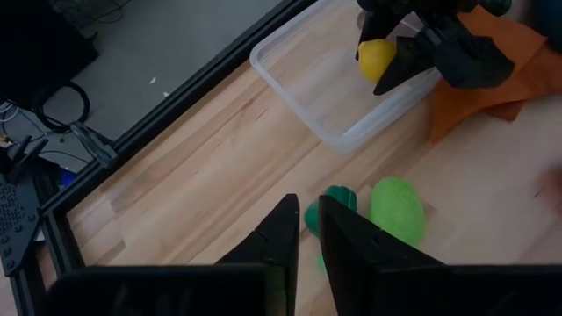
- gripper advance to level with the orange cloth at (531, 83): 0.184 meters
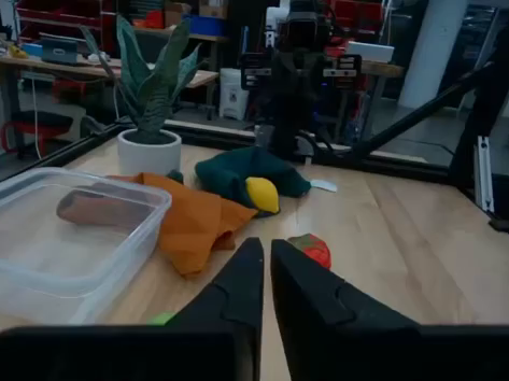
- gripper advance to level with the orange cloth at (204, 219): 0.244 meters
